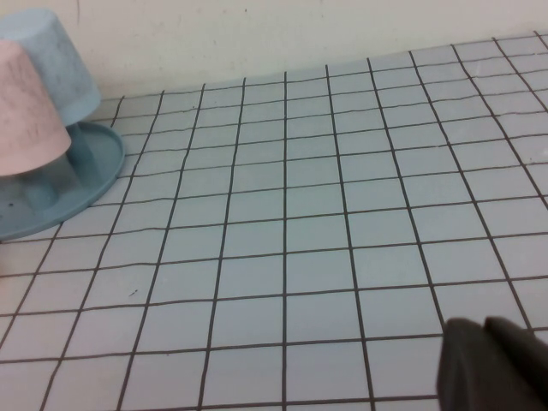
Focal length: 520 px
**Question:** Tell me the distance between the stand seen at <51, 193> and point <390, 393>. Give it in centimetres.
**Answer:** 28.9 cm.

**Question:** Can you tell how far the stand seen at <51, 193> is from the camera, in centimetres?
**Answer:** 40.4 cm.

**Question:** Estimate the real-world distance between point <421, 159> and point <214, 97>. Give it in centimetres.
**Answer:** 21.7 cm.

**Question:** Check if point <421, 159> is closer to camera than point <214, 97>.
**Answer:** Yes.

**Question:** Find the distance between point <416, 383> and point <480, 80>. Give it in centimetres.
**Answer:** 32.6 cm.

